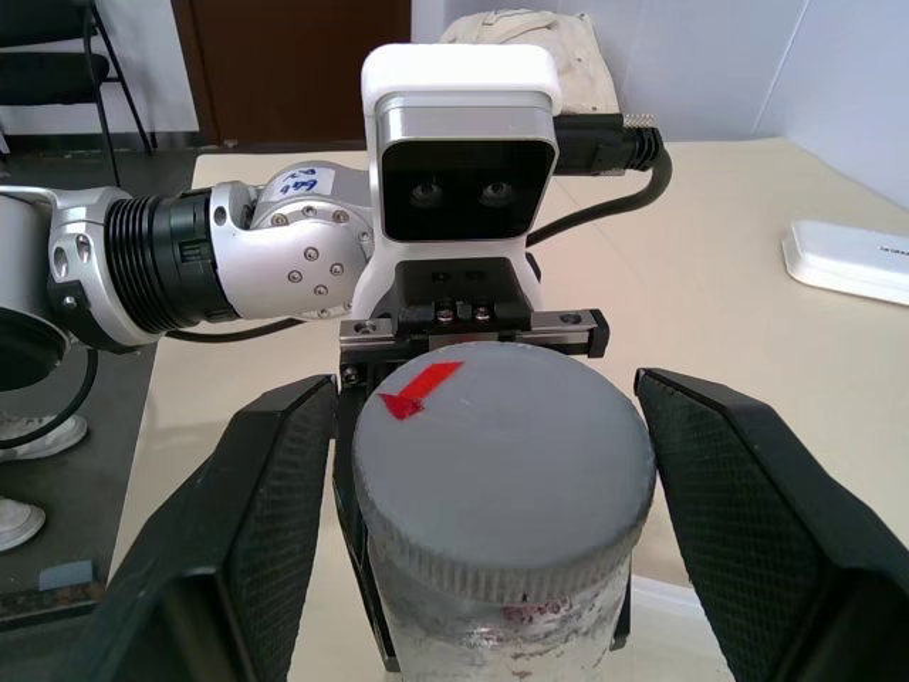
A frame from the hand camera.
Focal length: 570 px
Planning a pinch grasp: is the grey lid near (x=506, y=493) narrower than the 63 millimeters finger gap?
yes

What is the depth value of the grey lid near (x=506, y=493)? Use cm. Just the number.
8.1

